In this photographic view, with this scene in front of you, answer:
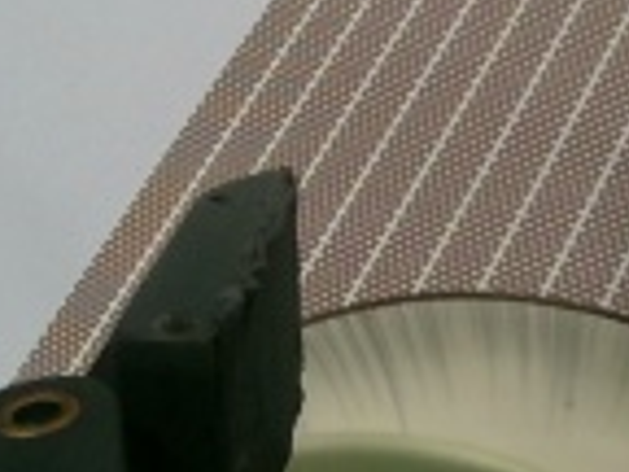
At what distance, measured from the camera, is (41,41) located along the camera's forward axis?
272 mm

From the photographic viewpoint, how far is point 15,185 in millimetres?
254

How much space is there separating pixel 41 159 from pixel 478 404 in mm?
138

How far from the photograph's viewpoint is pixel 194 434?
7.5 centimetres

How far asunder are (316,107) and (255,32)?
0.031 meters

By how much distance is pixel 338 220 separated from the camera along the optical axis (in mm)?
222

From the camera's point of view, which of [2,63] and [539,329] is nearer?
[539,329]

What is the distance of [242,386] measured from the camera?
0.256ft

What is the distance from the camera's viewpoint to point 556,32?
224mm

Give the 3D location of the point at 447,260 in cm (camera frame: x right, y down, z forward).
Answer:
(3.0, 0.5, 21.0)

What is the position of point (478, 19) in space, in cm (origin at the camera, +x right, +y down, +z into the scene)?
(4.1, -5.4, 23.2)

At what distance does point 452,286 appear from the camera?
207mm

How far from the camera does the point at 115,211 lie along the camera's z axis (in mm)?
242

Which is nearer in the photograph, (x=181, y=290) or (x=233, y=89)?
(x=181, y=290)

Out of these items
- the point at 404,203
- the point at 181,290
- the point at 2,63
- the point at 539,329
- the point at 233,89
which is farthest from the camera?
the point at 2,63

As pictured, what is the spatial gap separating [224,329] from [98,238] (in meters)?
0.171

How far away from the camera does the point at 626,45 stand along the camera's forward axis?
8.54 inches

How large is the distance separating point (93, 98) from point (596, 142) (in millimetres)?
132

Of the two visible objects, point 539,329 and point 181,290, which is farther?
point 539,329

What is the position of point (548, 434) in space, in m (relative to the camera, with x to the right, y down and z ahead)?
(0.043, 0.036, 0.171)

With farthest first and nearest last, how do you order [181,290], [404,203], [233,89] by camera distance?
[233,89] → [404,203] → [181,290]

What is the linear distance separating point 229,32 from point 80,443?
0.647 ft

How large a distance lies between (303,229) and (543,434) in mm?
78
